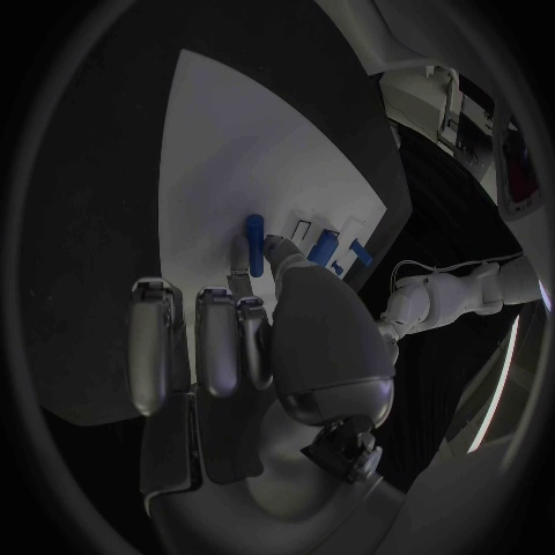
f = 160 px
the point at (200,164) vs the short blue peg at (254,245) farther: The short blue peg at (254,245).
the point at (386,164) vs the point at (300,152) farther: The point at (386,164).
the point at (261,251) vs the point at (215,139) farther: The point at (261,251).
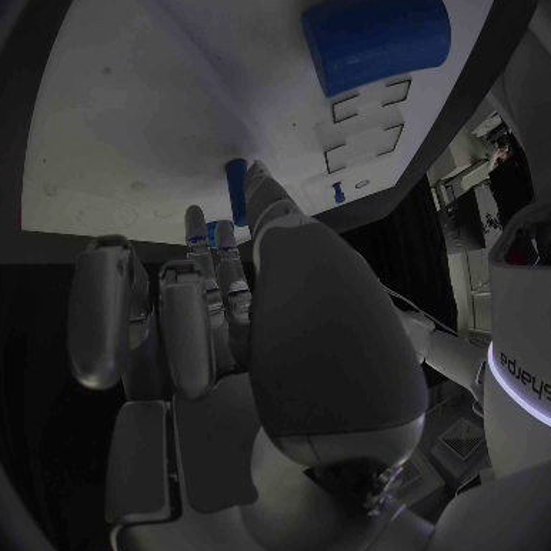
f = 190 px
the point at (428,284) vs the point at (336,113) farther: The point at (428,284).
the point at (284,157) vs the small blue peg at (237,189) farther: The point at (284,157).
